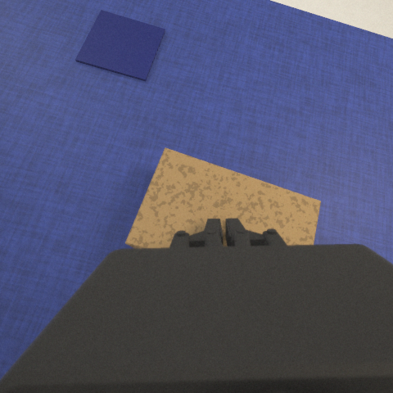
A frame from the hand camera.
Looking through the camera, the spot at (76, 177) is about 0.199 m away.
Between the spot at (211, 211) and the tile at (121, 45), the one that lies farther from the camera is the tile at (121, 45).
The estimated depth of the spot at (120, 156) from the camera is 0.207 m.
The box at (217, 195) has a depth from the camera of 0.166 m.
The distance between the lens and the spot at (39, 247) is 0.183 m.
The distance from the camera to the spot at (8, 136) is 0.205 m.
